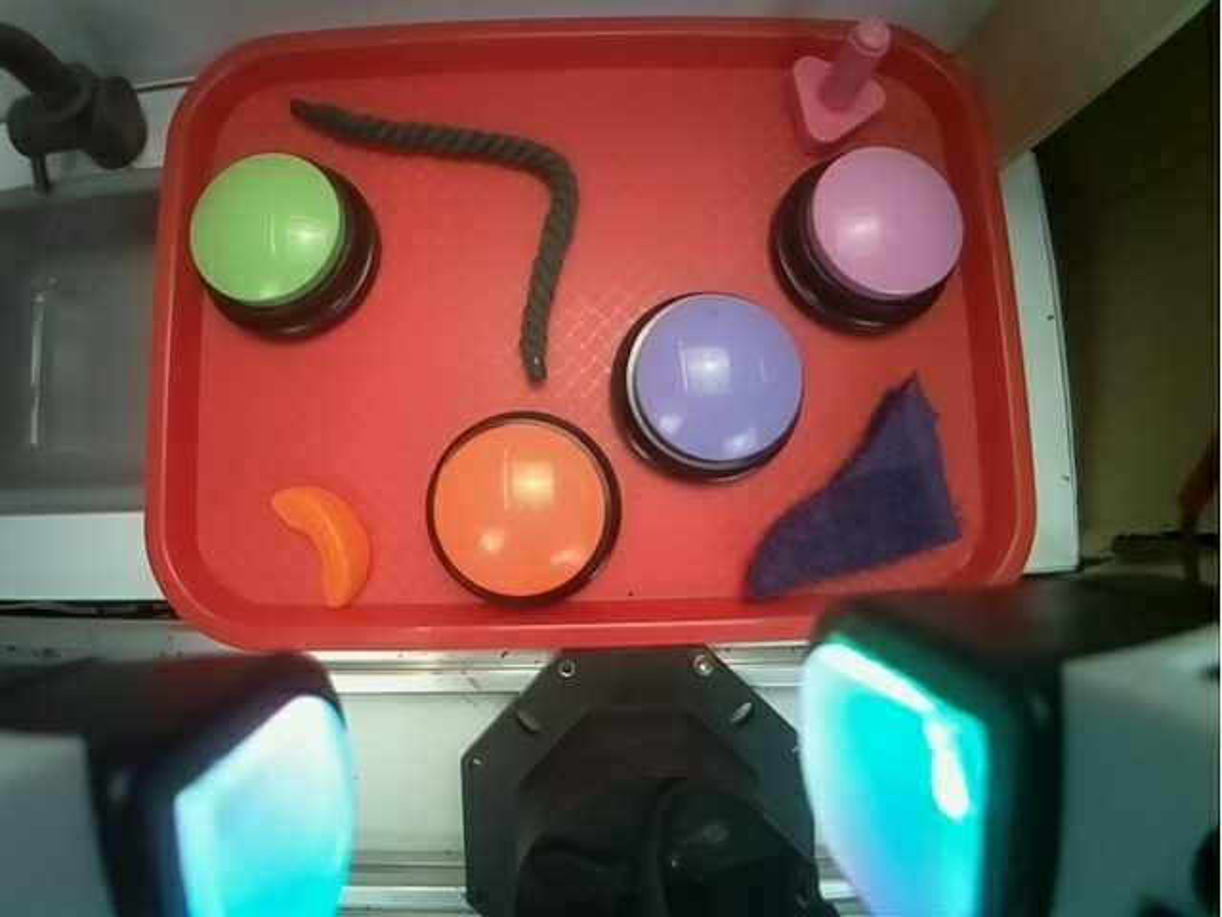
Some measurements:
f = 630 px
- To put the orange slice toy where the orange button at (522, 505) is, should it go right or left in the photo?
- right
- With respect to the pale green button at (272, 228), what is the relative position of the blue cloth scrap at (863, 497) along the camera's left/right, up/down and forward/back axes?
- right 26.3 centimeters / down 11.9 centimeters / forward 1.1 centimeters
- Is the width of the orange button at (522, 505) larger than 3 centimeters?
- yes
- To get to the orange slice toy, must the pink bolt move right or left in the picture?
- left
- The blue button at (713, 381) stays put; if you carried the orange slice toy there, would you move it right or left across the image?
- right
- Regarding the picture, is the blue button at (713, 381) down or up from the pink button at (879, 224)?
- down
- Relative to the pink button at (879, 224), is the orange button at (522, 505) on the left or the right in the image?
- left
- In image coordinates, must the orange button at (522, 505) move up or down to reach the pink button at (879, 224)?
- up
